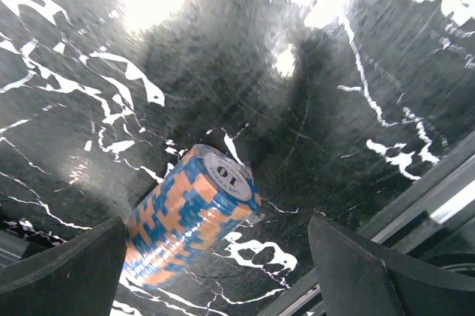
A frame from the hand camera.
In which direction and by how much should the end effector translate sideways to align with the blue-and-orange chip roll? A rough figure will do. Reply in plain English.
=> Close to 1 centimeter to the left.
